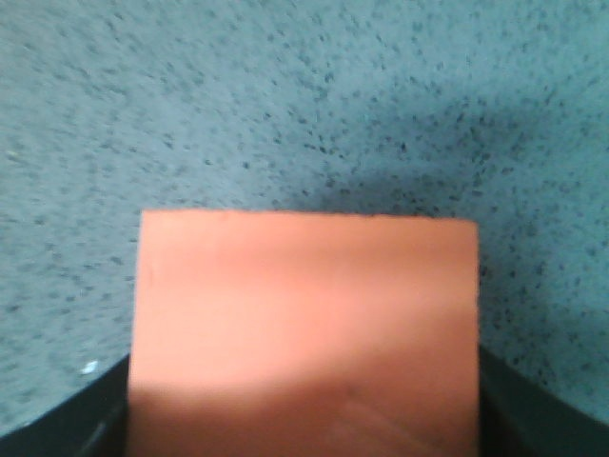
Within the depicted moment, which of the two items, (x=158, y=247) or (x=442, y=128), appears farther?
(x=442, y=128)

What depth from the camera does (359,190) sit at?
17.9cm

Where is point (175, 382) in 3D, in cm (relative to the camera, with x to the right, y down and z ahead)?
(-2.0, 2.7, 7.6)

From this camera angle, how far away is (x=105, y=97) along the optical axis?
18.8cm

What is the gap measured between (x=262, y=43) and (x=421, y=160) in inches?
3.12

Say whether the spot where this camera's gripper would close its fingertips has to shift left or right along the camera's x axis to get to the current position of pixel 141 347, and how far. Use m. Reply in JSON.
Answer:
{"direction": "left", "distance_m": 0.029}

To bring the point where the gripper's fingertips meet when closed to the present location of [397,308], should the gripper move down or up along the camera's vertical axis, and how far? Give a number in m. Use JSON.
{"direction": "up", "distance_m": 0.017}

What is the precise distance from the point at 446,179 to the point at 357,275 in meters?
0.113

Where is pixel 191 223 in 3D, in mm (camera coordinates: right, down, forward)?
(-19, 1, 83)

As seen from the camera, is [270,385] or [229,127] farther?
[229,127]

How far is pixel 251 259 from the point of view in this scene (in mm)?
80

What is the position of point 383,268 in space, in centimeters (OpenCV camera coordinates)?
(1.4, 0.8, 7.9)

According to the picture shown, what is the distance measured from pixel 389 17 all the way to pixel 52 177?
147 mm

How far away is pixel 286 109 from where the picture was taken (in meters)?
0.185

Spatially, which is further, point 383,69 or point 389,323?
point 383,69

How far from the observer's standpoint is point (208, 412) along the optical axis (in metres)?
0.073

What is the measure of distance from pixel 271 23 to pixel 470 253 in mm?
146

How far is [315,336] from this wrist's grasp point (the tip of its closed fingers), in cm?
4.2

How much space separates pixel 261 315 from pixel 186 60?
0.144 m

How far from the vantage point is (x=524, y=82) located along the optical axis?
185mm

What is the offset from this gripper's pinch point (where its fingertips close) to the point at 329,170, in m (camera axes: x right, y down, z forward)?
(0.008, -0.050, 0.064)

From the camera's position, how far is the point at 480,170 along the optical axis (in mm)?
179

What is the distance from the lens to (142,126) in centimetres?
18.6

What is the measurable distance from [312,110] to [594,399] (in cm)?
14.5

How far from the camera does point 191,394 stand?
0.076 metres
